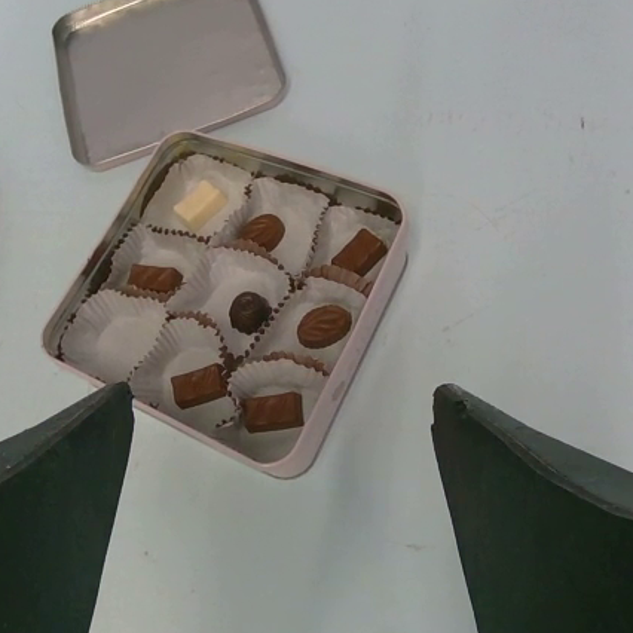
Q1. How far are the pincers' tips from the lid at (174,54)? In centimeters, please. Roughly is fine.
A1. 45

